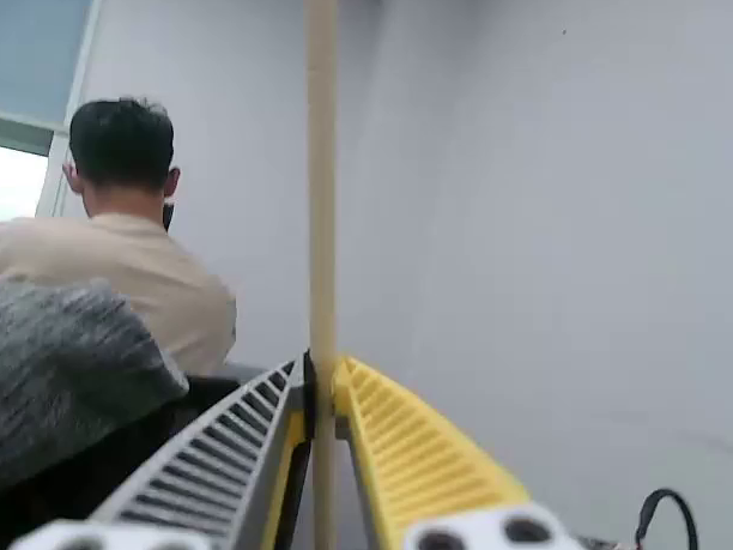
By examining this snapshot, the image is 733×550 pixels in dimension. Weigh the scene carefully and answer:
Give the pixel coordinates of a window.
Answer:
[1, 185]

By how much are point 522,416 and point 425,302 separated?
0.506 m

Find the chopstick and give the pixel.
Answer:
(323,167)

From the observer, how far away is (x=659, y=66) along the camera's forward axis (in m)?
1.011

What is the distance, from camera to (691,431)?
0.809 m

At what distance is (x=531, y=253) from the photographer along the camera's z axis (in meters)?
1.201

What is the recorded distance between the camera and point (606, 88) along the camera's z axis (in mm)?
1114

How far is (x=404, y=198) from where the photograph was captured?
67.21 inches

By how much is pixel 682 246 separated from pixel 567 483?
454 millimetres

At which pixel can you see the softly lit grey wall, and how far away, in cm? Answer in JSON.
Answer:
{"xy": [553, 167], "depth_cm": 119.7}

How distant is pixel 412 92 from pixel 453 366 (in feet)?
2.943

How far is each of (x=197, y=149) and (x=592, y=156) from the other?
127.2cm

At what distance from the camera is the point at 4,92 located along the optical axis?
5.976ft

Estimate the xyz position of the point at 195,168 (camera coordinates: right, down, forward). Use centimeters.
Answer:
(-58.0, -36.2, 182.6)

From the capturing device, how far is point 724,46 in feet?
2.956

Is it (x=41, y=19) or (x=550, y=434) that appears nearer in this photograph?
(x=550, y=434)

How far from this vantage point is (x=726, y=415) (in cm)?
77.3

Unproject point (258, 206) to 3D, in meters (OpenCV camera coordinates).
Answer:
(-0.374, -0.236, 1.861)

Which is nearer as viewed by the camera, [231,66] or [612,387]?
[612,387]

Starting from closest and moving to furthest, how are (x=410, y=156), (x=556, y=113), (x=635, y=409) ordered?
1. (x=635, y=409)
2. (x=556, y=113)
3. (x=410, y=156)
